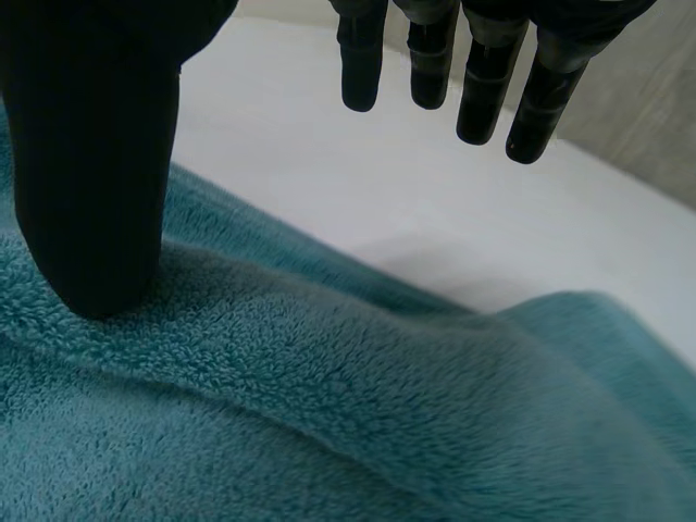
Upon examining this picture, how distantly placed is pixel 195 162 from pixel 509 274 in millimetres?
269

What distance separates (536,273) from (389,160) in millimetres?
180

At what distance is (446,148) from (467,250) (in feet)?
0.61

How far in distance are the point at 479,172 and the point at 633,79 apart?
0.771 feet

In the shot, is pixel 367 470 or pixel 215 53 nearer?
pixel 367 470

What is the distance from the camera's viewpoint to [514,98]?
2.025 ft

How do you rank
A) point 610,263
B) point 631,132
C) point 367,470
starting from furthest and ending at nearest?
point 631,132 → point 610,263 → point 367,470

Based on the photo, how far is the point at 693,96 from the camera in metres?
0.46

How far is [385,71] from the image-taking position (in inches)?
26.16

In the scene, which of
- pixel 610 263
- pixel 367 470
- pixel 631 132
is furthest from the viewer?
pixel 631 132

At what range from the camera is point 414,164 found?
1.425 ft

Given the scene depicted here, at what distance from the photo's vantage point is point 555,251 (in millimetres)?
362

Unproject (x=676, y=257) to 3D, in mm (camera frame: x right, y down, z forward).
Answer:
(316, 0, 403)

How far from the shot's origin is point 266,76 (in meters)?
0.53

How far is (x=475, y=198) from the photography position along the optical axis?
0.41m

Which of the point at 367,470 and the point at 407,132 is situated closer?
the point at 367,470

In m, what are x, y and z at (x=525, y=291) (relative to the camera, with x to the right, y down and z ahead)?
(0.134, 0.025, 0.315)

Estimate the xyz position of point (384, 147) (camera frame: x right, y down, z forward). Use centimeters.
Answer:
(4.2, -11.5, 44.9)

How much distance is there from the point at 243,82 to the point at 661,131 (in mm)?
486

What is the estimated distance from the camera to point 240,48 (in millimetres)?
593

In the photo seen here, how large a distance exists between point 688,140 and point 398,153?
0.33m

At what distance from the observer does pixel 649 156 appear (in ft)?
1.64
